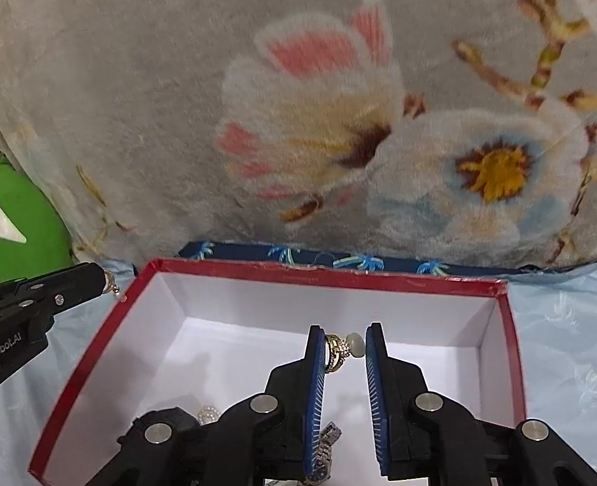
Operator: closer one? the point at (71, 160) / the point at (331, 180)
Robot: Should be the point at (331, 180).
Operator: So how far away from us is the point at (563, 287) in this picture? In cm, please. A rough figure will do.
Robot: 28 cm.
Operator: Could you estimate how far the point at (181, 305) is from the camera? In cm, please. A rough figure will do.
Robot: Roughly 37 cm from the viewpoint.
